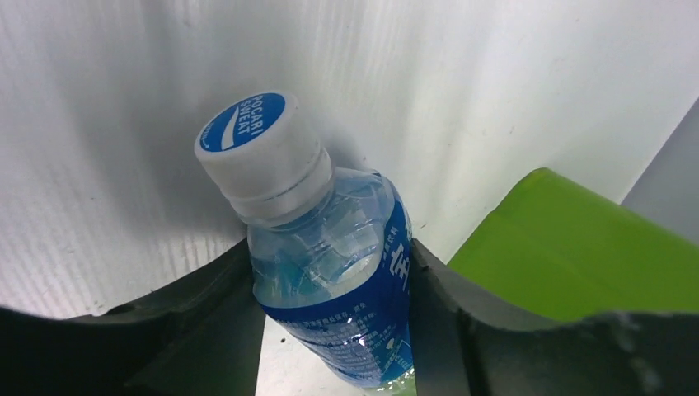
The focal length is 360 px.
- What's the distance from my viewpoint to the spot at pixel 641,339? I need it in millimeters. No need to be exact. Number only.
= 32
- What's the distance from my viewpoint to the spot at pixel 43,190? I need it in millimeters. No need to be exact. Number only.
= 100
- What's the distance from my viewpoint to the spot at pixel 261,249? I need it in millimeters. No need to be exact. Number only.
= 110
